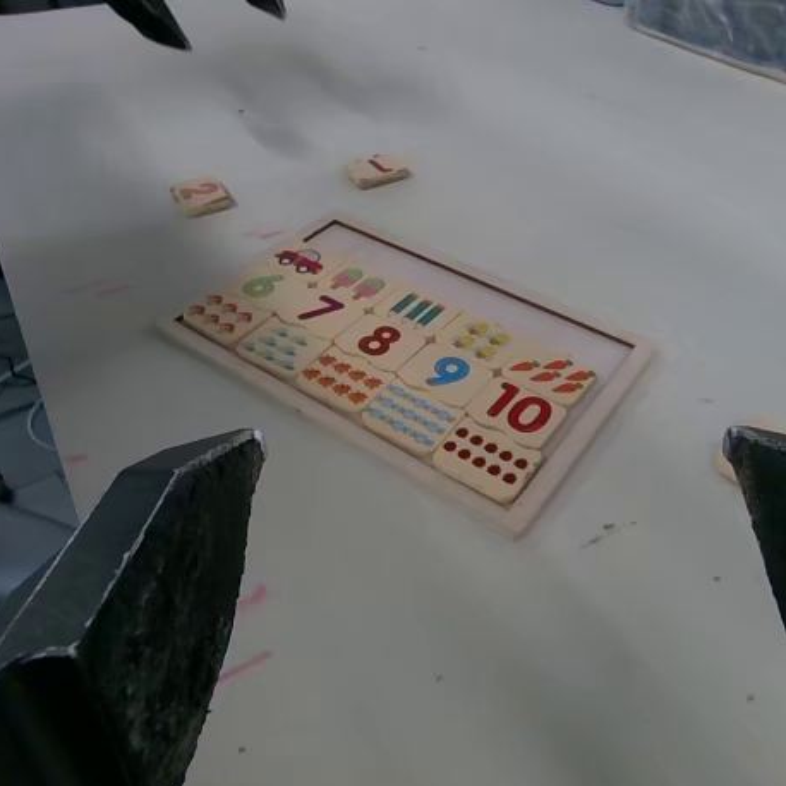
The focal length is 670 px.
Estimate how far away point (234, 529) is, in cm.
9.0
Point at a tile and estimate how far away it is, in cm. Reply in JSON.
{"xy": [483, 459], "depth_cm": 25.3}
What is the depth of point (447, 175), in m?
0.419
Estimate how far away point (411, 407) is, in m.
0.271
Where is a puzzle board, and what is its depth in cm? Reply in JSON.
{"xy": [471, 381], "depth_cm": 28.2}
